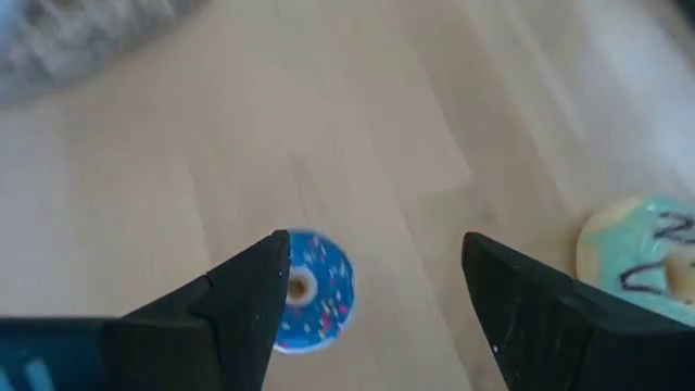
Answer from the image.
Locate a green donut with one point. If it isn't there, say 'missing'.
(641,255)
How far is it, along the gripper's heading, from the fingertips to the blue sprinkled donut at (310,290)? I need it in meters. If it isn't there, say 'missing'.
0.025
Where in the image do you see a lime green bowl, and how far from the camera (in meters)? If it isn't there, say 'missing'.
missing
